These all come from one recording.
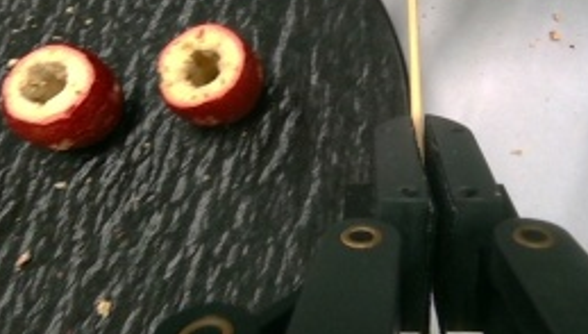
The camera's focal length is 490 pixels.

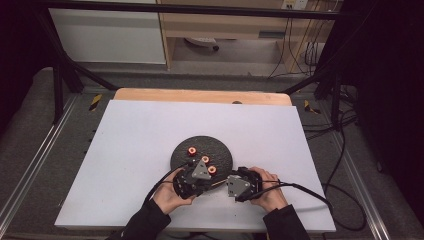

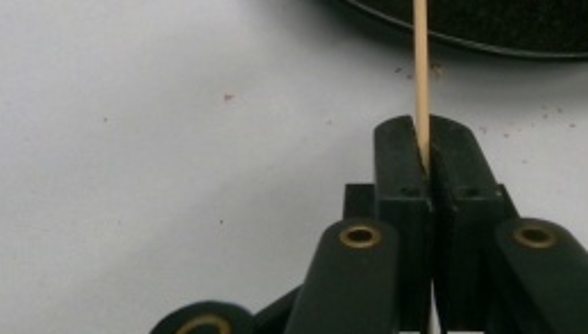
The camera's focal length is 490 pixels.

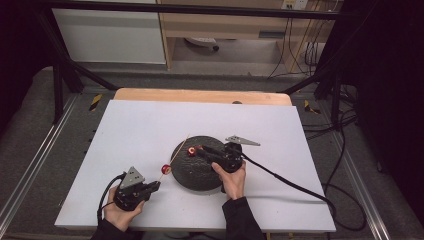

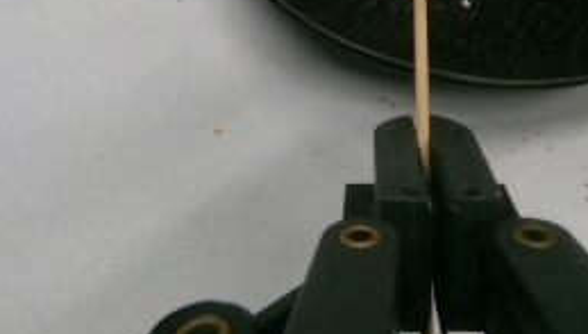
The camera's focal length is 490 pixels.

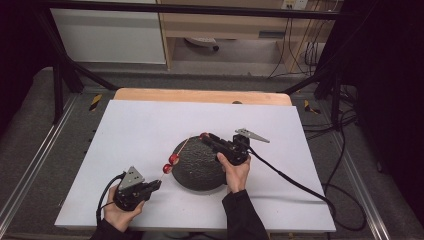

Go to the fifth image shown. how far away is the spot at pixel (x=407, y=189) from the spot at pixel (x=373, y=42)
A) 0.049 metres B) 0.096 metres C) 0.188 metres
B
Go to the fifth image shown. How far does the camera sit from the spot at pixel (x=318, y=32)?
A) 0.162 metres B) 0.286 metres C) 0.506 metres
A
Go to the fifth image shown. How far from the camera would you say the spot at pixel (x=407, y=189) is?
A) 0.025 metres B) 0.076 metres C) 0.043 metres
B
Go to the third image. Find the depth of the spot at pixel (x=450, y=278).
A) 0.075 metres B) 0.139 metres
A
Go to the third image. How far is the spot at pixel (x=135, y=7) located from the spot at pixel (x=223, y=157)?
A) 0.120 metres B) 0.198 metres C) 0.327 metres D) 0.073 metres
D
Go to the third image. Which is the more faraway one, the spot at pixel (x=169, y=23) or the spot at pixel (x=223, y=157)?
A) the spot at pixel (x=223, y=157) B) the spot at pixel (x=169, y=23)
B
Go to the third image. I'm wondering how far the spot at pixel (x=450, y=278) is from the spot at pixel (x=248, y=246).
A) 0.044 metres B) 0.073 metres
B
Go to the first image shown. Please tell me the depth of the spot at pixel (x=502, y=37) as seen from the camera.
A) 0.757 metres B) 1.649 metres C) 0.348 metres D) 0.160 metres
D
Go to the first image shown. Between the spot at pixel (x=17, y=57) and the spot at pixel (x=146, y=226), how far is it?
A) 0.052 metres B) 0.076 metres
B
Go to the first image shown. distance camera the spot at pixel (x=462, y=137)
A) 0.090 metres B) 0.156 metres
A
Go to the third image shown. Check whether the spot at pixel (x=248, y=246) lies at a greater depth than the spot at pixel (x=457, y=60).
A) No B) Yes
A
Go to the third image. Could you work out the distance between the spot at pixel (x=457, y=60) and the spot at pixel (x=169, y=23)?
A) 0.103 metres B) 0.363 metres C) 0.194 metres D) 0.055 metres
A
